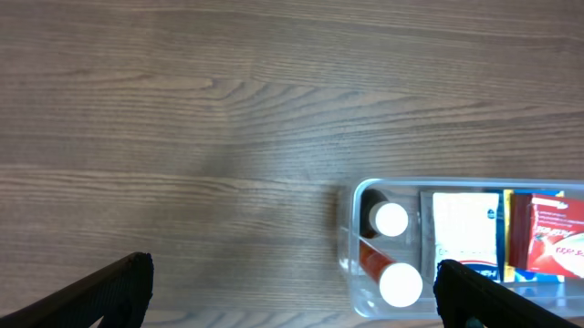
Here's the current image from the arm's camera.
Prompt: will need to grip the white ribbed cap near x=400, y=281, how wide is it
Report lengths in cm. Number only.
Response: 3.4

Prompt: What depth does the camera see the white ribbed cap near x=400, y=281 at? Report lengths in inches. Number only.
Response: 9.2

